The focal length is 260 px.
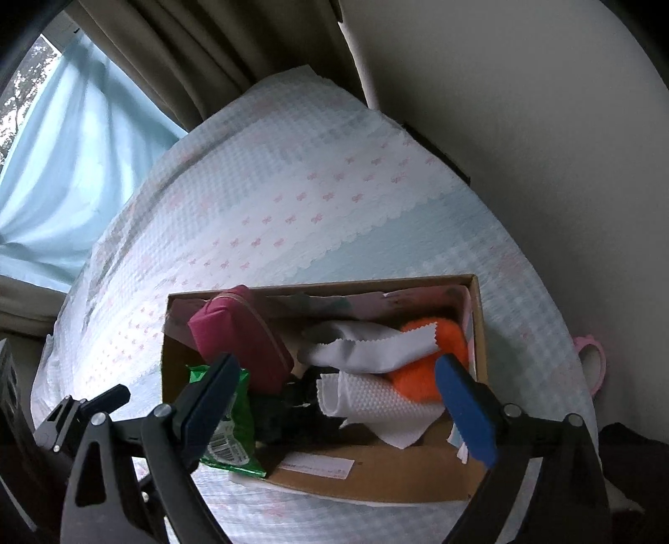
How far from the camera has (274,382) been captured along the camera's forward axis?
8.11 inches

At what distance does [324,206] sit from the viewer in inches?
13.01

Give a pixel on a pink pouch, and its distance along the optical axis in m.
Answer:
[238,338], 0.185 m

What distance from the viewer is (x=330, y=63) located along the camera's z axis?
1.662ft

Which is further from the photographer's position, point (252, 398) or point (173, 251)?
point (173, 251)

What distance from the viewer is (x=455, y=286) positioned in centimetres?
16.7

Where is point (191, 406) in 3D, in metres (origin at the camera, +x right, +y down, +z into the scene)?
(-0.051, 0.043, 0.075)

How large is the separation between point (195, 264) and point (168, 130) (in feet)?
2.162

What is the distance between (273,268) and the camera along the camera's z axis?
1.069 feet

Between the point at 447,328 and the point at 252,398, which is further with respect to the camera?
the point at 252,398

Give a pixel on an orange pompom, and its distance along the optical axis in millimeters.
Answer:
(422, 372), 176 millimeters

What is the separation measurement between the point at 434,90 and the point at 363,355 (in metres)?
0.489

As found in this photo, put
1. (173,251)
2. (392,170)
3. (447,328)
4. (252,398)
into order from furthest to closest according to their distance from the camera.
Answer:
(173,251) → (392,170) → (252,398) → (447,328)

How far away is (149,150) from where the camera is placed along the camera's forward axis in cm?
65.0

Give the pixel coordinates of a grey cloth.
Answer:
(367, 351)

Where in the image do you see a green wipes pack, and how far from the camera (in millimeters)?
(230, 434), 169 millimeters

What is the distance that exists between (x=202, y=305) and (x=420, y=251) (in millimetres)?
246

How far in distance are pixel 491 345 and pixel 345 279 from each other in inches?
7.01

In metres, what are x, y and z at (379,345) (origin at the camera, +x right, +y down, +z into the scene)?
(0.035, 0.045, 0.188)

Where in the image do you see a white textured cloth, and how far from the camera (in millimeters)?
[376,413], 181 millimeters

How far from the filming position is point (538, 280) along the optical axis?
8.92 inches

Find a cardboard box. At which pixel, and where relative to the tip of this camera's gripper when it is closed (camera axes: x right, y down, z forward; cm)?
[376,476], offset (3.3, 11.5, 3.2)

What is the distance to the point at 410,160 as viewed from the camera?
314 mm
